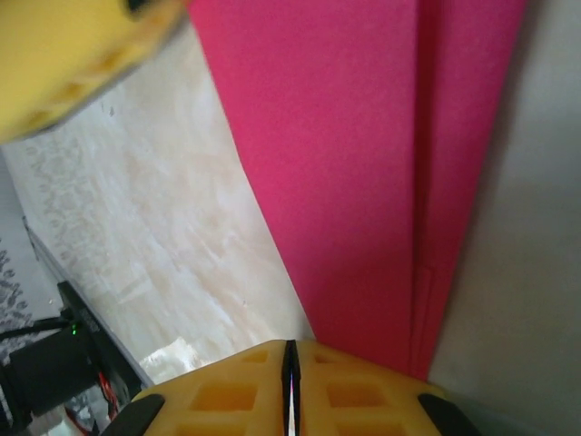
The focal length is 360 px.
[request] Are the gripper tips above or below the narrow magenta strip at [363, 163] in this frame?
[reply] Below.
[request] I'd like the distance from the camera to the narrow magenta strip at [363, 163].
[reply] 5.7 centimeters.
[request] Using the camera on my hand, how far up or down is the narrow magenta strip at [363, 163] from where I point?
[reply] Up by 5.6 centimeters.
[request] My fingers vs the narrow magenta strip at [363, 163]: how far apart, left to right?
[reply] Right by 1.1 centimeters.
